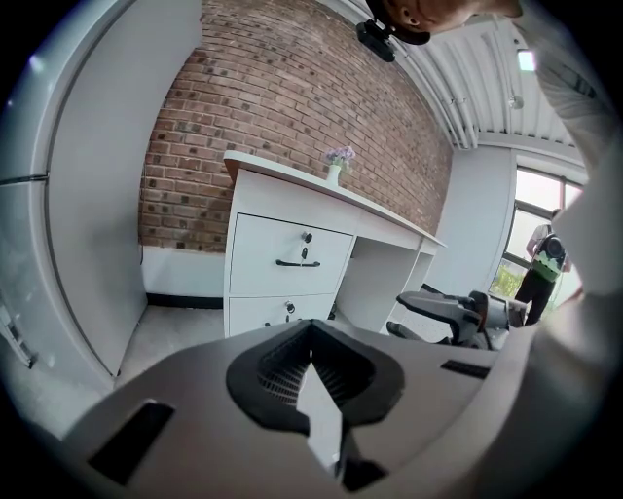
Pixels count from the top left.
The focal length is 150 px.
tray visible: No
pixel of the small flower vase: 335,167
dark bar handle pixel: 298,262
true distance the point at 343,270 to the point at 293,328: 36.1 cm
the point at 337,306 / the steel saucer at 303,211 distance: Not in frame
